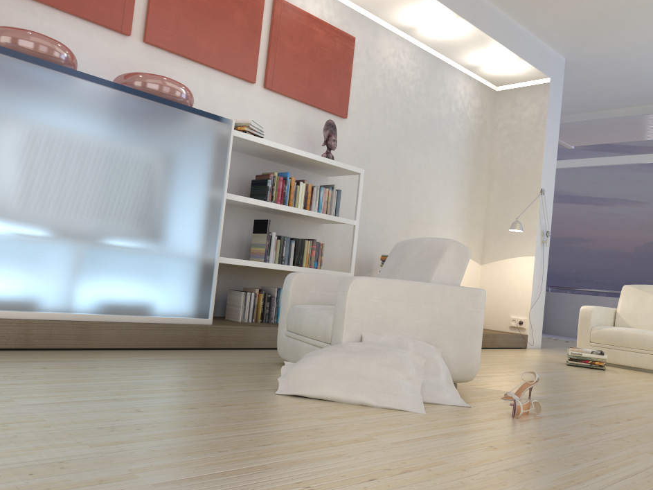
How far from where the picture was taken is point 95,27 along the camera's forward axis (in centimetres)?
421

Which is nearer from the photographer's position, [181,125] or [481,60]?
[181,125]

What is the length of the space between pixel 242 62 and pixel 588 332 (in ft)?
13.8

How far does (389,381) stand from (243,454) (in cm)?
112

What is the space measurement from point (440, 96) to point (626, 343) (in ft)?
10.7

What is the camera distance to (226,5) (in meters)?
4.90

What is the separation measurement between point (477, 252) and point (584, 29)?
279 centimetres

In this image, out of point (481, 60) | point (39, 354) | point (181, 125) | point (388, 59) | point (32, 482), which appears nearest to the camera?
point (32, 482)

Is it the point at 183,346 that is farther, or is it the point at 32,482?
the point at 183,346

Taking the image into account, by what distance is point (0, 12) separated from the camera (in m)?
3.79

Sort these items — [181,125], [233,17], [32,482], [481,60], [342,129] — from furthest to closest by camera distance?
[481,60] → [342,129] → [233,17] → [181,125] → [32,482]

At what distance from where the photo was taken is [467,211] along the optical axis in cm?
747

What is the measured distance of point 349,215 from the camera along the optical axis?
6.01m

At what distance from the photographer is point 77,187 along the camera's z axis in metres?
3.47

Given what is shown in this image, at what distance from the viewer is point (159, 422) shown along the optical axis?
6.75 ft

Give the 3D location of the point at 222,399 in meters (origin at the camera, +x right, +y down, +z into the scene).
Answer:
(-0.43, 0.64, 2.53)

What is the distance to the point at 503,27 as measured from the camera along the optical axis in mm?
6559

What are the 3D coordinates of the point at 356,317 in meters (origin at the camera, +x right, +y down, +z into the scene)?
(0.15, 0.36, 3.04)

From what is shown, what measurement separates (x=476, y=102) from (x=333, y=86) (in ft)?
8.30

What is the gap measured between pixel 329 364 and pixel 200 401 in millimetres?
647

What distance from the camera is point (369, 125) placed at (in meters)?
6.18

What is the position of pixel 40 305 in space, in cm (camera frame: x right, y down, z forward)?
(-155, 33, 335)

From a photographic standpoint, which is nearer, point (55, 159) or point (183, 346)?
point (55, 159)
